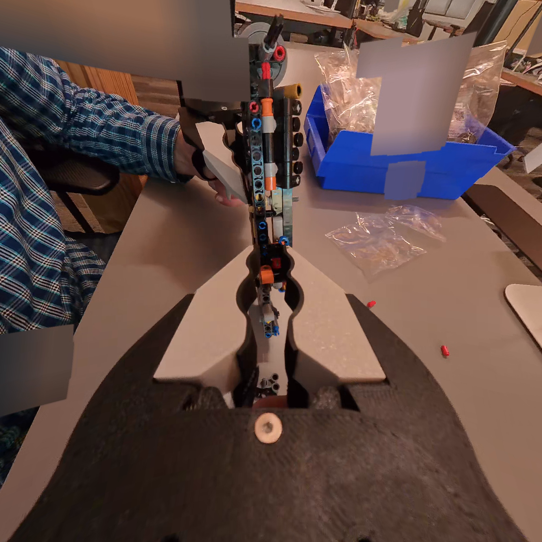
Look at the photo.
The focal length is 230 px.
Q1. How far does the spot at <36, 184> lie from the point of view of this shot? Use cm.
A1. 24.6 centimetres

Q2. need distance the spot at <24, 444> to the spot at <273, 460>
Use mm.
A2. 236 millimetres

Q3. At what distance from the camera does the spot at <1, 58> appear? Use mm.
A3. 240 millimetres

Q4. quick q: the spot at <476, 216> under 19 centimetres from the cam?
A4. no

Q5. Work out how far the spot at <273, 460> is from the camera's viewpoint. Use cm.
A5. 4.5 centimetres

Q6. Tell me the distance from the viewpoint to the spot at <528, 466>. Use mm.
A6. 190 millimetres

